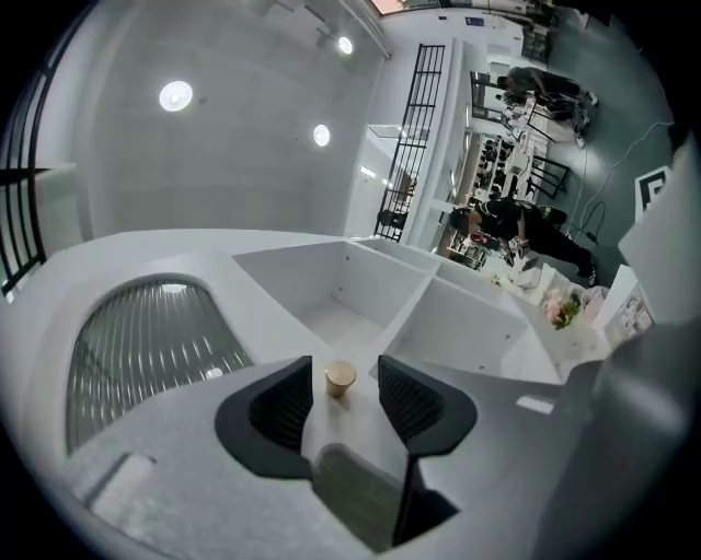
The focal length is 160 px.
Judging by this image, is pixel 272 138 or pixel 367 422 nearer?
pixel 367 422

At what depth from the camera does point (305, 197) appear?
4.738m

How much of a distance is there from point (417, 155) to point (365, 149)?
1.956 metres

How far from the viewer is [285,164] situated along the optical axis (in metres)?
3.840

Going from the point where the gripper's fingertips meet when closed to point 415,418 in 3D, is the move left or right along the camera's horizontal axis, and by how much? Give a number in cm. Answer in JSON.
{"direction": "right", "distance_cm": 2.2}

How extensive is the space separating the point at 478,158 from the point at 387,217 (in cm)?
326.8

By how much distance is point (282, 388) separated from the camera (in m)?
0.064

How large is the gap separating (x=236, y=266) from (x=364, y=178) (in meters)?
6.129

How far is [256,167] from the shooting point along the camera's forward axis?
3390 millimetres

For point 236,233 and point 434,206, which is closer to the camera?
point 236,233

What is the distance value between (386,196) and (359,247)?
192.03 inches

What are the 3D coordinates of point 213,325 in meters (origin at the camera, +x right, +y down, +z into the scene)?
(-0.134, 0.046, 0.131)

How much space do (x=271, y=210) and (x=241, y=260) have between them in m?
4.775

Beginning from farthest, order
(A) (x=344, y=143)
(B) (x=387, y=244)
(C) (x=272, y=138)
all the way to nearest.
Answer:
(A) (x=344, y=143) → (C) (x=272, y=138) → (B) (x=387, y=244)

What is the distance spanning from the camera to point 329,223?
566.0 centimetres

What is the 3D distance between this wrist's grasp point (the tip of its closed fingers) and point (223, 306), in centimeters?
15.4

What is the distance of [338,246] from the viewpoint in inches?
22.49

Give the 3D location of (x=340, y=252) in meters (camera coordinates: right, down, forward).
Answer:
(-0.035, -0.096, 0.586)

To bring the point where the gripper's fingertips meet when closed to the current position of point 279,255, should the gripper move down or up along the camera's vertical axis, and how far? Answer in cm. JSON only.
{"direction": "up", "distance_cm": 11.3}

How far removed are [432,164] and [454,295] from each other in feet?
15.448

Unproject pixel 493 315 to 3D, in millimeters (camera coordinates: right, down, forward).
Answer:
(387, 100, 358)

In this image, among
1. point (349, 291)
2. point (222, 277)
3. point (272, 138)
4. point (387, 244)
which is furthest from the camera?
point (272, 138)

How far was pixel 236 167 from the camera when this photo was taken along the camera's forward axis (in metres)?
3.040

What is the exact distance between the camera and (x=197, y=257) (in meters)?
0.228

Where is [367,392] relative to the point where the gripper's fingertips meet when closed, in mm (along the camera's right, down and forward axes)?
(6, 35, 3)

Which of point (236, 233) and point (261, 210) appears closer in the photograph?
point (236, 233)

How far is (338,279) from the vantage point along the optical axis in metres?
0.634
